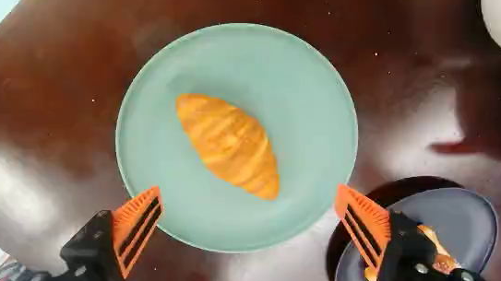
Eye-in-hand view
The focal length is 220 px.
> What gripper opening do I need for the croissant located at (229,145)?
6.7 centimeters
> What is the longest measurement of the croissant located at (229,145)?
12.6 centimeters
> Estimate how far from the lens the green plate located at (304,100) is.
23.6 centimeters
